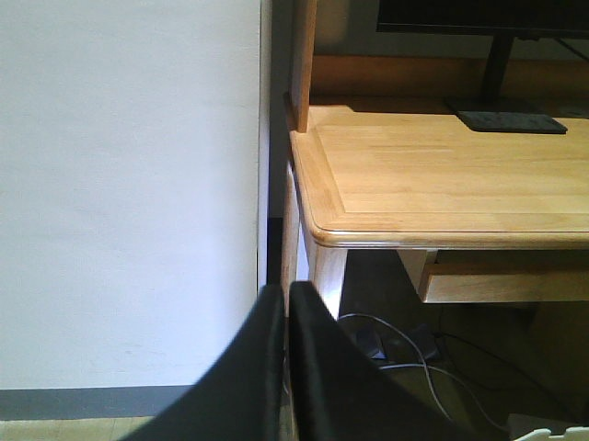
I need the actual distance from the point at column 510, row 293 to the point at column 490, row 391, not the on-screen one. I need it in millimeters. That's roughly 791 mm.
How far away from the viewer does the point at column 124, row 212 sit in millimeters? Approximately 807 mm.
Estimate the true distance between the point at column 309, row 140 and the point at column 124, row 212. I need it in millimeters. Estimated: 352 mm.
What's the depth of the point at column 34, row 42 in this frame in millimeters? Approximately 658 mm.
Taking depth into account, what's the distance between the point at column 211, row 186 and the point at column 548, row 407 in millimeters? 1055 mm or so.
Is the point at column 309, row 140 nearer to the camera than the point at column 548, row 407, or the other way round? Going with the point at column 309, row 140.
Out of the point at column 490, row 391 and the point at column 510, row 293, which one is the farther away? The point at column 490, row 391 is further.
